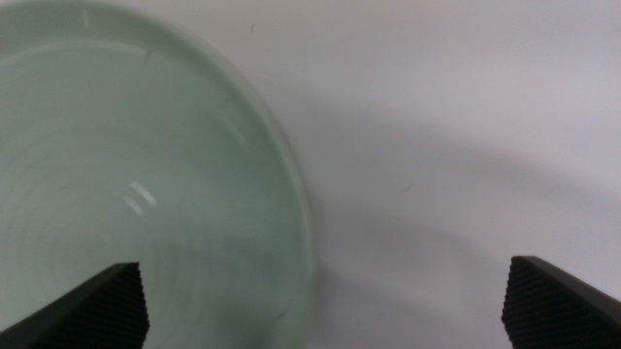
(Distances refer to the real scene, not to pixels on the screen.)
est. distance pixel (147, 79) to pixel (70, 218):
6.3cm
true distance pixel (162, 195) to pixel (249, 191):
3.4cm
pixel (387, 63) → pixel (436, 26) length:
2.0cm
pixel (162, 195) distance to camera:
16.8cm
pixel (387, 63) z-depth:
15.4cm
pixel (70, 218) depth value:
17.4cm
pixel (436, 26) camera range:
15.0cm
